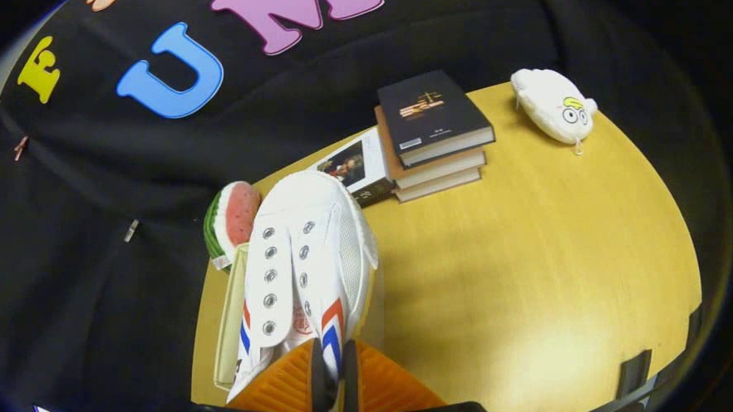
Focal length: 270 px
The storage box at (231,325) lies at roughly 0.33 m from the camera.
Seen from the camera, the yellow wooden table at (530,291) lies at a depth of 0.32 m.
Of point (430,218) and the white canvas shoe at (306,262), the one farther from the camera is point (430,218).
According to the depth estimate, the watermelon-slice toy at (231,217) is 0.62 m from the camera.
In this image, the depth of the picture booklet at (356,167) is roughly 0.54 m.
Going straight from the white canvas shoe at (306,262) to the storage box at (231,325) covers 0.29 m.
